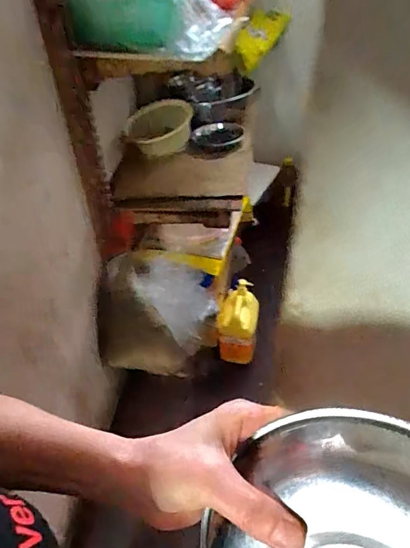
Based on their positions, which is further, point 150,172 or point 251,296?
point 251,296

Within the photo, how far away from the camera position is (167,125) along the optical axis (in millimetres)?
1437

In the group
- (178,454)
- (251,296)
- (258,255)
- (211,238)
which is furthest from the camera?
(258,255)

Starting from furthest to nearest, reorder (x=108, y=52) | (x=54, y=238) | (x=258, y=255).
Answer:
(x=258, y=255), (x=54, y=238), (x=108, y=52)

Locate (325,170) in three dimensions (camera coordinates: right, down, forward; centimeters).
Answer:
(8.5, -7.3, 29.0)

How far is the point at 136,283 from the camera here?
3.901 feet

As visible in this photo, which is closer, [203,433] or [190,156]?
[203,433]

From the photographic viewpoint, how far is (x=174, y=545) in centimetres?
103.9

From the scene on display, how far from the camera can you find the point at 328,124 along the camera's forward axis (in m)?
0.27

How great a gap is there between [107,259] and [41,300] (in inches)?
10.04

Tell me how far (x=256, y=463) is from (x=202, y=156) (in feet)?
3.87

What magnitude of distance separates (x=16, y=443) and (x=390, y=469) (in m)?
0.24

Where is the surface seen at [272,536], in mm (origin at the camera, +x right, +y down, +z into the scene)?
(33, 130, 204)

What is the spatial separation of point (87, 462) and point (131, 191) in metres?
1.15

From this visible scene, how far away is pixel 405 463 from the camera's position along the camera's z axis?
21.2cm

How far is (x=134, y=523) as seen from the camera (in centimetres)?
106.2

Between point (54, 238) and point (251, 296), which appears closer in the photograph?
point (54, 238)

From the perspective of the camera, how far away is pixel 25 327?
2.990 ft

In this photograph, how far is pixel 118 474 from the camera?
251 mm

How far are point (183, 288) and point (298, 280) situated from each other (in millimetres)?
849

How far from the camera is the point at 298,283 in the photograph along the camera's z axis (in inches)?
14.09

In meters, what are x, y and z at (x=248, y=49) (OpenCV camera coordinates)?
(0.188, -0.958, 1.750)

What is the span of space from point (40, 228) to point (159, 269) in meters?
0.41
